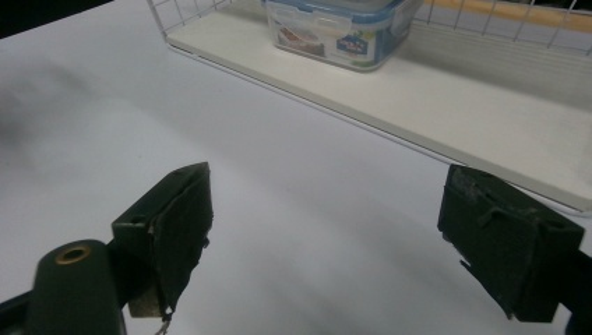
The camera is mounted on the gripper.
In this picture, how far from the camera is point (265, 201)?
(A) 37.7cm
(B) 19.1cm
(B)
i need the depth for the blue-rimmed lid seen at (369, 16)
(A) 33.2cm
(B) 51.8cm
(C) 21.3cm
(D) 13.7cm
(C)
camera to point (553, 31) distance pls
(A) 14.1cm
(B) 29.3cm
(B)
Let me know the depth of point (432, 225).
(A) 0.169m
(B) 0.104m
(A)
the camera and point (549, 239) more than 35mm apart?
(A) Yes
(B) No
(A)
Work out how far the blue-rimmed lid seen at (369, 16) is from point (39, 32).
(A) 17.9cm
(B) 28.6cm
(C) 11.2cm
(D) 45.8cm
(D)
